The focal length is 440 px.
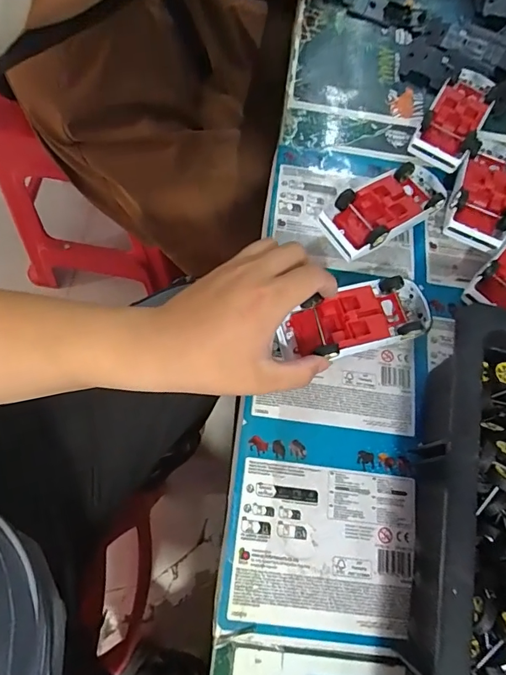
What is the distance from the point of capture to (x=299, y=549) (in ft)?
1.059

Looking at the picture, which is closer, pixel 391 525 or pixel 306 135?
pixel 391 525

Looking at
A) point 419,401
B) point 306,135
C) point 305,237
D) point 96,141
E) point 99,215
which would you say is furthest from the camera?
point 99,215

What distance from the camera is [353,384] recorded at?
1.204ft

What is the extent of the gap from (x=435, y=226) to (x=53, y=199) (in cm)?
93.4

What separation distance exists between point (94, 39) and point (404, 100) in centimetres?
39.3

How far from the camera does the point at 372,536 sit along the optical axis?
32.9 cm

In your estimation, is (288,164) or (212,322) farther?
(288,164)

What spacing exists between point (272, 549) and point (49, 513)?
232 millimetres

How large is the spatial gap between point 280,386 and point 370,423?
0.095m

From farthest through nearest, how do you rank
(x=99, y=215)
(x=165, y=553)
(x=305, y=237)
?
1. (x=99, y=215)
2. (x=165, y=553)
3. (x=305, y=237)

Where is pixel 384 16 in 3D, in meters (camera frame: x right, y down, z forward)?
(0.157, -0.381, 0.524)

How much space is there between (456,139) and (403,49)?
0.503ft

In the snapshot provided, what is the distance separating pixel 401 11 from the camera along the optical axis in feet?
1.725

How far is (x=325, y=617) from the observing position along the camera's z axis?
1.017ft

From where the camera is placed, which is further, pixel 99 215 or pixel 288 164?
pixel 99 215

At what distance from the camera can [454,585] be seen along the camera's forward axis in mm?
238

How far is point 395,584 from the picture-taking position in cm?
32.0

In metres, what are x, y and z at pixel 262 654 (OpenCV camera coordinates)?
(0.006, 0.215, 0.299)

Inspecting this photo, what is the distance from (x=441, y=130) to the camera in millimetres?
435

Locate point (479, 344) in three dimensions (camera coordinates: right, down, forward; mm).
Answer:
(145, 5, 283)

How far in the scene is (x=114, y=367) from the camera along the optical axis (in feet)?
0.957

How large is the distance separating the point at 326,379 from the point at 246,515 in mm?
123
